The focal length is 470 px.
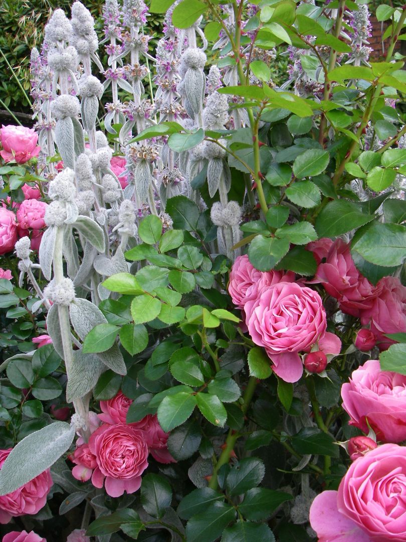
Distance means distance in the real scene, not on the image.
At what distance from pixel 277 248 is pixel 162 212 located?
36cm

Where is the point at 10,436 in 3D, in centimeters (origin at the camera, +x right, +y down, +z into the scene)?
(-29, 25, 71)

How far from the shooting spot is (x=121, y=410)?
0.65 m

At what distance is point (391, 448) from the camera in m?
0.39

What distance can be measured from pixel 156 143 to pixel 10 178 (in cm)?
36

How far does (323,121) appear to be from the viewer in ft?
2.26

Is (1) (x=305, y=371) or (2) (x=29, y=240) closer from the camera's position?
(1) (x=305, y=371)

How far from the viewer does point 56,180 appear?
0.57 m

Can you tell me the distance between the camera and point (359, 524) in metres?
0.37

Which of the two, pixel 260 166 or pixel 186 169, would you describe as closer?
pixel 260 166

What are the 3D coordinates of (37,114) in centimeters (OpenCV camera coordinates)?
(-48, -46, 138)

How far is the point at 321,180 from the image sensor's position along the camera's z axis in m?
0.61

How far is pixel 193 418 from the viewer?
612 millimetres

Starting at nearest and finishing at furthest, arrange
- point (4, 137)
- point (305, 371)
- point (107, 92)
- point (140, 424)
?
point (305, 371) < point (140, 424) < point (4, 137) < point (107, 92)

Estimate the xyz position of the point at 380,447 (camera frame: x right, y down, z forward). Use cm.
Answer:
(15, 14, 39)

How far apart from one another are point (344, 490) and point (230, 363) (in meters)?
0.25

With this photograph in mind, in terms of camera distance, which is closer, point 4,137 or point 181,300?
point 181,300

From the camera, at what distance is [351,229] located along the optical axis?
52cm

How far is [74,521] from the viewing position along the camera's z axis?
814mm

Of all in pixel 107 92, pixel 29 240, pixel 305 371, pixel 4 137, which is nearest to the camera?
pixel 305 371

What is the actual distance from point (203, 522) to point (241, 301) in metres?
0.25

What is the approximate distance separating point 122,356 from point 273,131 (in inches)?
16.0

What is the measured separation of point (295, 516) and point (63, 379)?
17.3 inches
